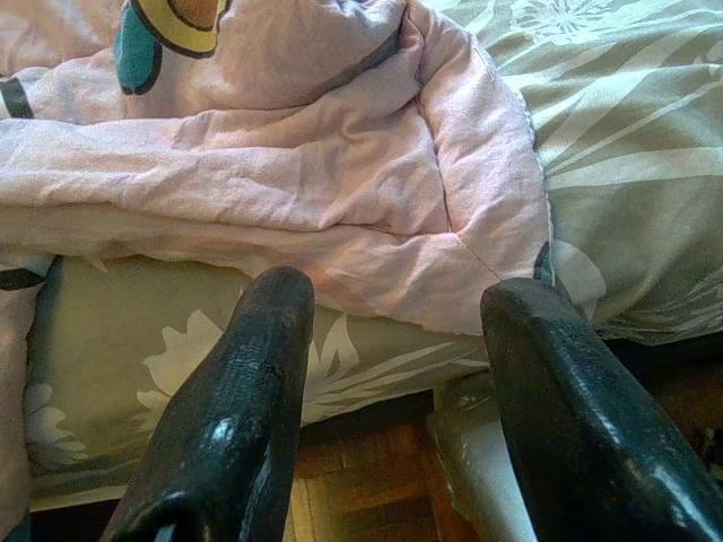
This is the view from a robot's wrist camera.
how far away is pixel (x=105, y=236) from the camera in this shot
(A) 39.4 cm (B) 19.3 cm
B
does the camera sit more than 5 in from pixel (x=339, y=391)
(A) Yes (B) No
A
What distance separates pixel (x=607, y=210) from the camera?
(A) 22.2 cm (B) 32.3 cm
A
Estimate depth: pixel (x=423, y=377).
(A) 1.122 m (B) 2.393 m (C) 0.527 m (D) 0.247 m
D
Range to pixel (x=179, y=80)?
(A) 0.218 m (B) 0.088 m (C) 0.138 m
A
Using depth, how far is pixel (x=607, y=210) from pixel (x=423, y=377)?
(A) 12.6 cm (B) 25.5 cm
A
